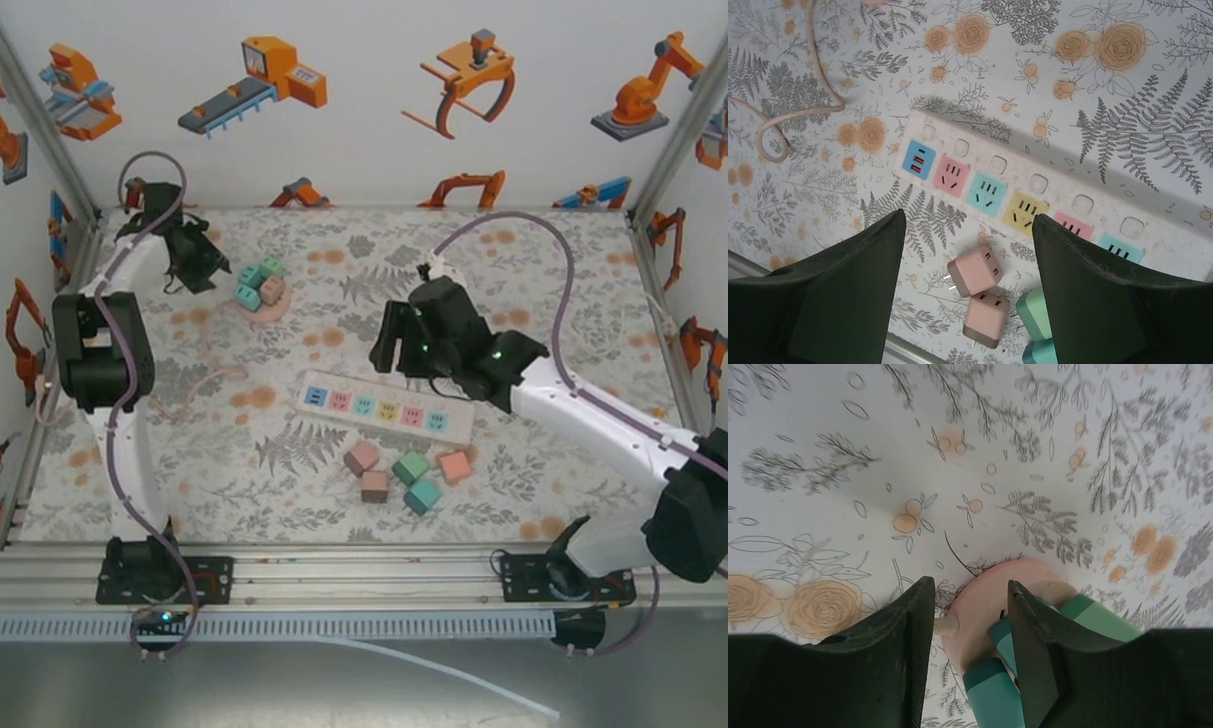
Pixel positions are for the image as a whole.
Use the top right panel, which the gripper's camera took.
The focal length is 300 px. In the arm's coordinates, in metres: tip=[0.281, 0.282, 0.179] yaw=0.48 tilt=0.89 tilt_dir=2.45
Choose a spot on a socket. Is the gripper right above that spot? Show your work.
Socket: at (1031, 198)
Where the gripper would land: (1035, 193)
Error right in the image ~ -0.003 m
Error up in the image ~ -0.005 m
Image right, in the arm's axes = (cos(yaw), sin(yaw)) = (cos(0.48), sin(0.48)) = (0.887, 0.462)
Image up, in the arm's axes = (-sin(yaw), cos(yaw)) = (-0.462, 0.887)
Move = error right * image right + error up * image up = -0.003 * (0.887, 0.462) + (-0.005) * (-0.462, 0.887) = (0.000, -0.006) m
Target = tip + move = (0.281, 0.282) + (0.000, -0.006) = (0.281, 0.276) m
Length of the move = sqrt(0.000**2 + (-0.006)**2) = 0.006 m
Lined up (within 0.02 m)? 0.006 < 0.02, so yes
